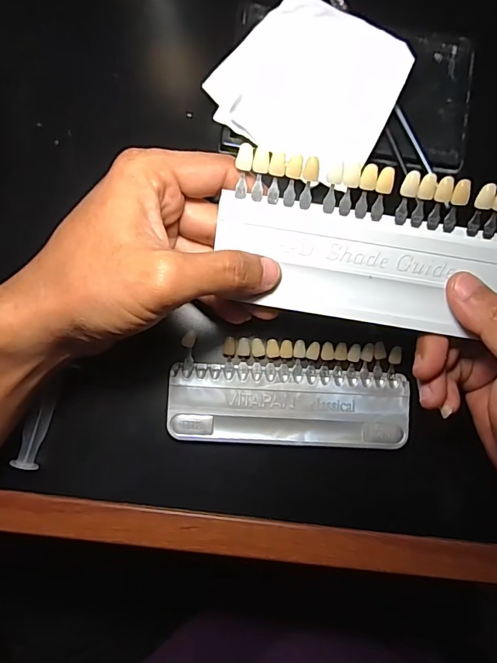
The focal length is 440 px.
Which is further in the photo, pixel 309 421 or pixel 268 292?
pixel 309 421

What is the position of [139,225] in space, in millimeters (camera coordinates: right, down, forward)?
(-49, -47, 205)

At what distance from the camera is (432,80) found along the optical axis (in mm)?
289

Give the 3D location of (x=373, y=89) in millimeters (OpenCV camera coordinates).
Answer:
(74, -142, 273)

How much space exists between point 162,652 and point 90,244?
1.047 feet

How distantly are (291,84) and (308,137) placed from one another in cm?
3.2

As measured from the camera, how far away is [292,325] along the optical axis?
0.912 ft

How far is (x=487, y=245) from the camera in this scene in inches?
8.74

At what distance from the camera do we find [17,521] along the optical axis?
263mm

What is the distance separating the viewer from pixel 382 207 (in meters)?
0.223

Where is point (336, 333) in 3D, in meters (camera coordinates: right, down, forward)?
(0.055, 0.002, 0.279)

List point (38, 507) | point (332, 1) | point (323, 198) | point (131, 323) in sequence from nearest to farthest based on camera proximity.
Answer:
1. point (131, 323)
2. point (323, 198)
3. point (38, 507)
4. point (332, 1)

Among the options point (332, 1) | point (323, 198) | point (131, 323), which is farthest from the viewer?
point (332, 1)

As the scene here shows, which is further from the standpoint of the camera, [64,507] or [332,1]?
[332,1]

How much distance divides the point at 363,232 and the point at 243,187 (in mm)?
64

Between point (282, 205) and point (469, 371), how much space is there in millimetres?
147

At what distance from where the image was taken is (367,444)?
275 millimetres

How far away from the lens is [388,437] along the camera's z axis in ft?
0.899

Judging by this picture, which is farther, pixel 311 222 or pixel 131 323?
pixel 311 222

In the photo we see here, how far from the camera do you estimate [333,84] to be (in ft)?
0.913

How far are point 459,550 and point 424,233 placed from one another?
19.8 cm

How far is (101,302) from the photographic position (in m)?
0.195

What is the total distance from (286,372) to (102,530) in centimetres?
14.9
